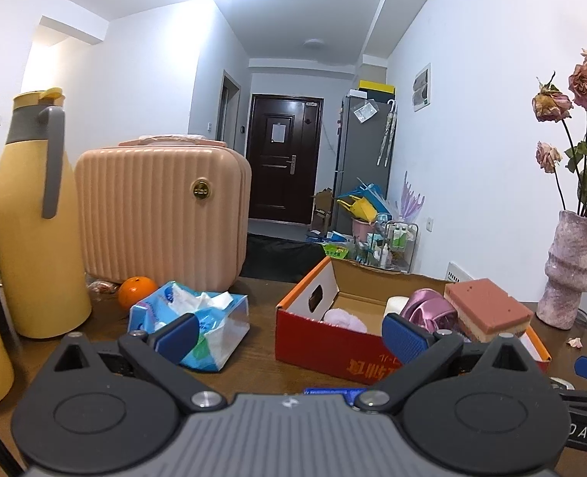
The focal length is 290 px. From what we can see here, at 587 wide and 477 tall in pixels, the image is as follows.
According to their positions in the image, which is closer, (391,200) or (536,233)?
(536,233)

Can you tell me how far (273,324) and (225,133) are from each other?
3830 mm

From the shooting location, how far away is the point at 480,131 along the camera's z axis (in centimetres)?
111.7

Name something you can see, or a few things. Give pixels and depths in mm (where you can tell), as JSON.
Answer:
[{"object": "blue soft tissue pack", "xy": [201, 323]}, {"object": "yellow thermos jug", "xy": [32, 227]}, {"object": "pink-and-yellow sponge", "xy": [485, 309], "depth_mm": 245}, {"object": "pale lilac fluffy cloth", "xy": [345, 319], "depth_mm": 302}, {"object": "orange", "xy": [137, 291], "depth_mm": 343}, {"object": "pink ribbed case", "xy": [163, 212], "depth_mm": 383}]

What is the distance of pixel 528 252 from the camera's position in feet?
2.504

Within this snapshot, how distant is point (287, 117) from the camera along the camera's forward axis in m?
4.417

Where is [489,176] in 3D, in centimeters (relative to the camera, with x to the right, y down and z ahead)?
(88.4, -28.5, 105.3)

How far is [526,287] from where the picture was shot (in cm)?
74.9

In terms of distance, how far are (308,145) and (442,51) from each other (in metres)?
3.163

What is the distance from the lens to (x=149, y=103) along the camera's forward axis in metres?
2.334

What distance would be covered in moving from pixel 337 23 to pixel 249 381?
11.538ft

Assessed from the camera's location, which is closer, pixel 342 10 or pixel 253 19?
pixel 342 10

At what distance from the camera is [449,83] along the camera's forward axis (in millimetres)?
1419

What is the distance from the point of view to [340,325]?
11.44 inches

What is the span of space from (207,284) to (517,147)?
46.06 inches

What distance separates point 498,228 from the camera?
3.189ft

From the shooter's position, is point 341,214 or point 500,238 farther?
point 341,214

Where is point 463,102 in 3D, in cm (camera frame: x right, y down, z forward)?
(94.6, -76.2, 126.3)
